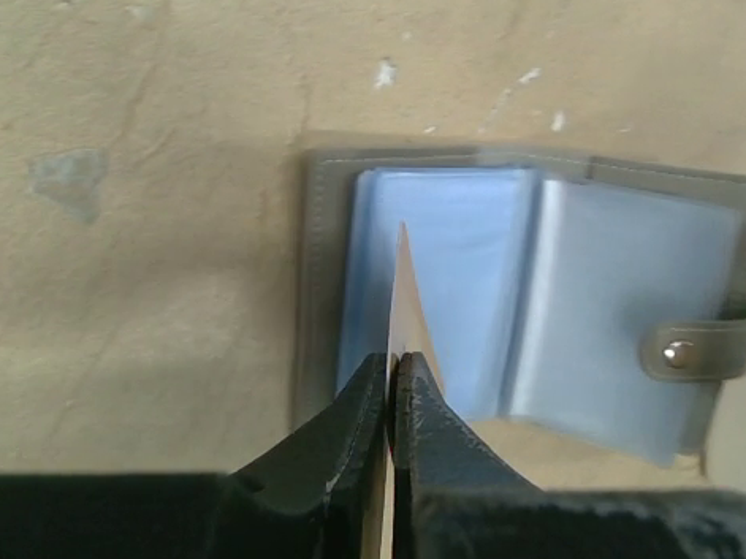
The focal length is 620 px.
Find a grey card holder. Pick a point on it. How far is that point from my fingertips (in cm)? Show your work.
Where the fingertips would meet: pixel (395, 365), depth ≈ 14.8 cm
Grey card holder: pixel (637, 279), depth ≈ 20.0 cm
Ahead = object depth − fingertip depth = 20.0 − 14.8 = 5.2 cm
Right of the fingertips ≈ 7.6 cm
Down from the fingertips ≈ -1.9 cm
Distance = √(ahead² + right² + down²) = √(5.2² + 7.6² + (-1.9)²) = 9.4 cm
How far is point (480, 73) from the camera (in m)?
0.191
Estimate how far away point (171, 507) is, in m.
0.032
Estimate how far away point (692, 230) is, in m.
0.194
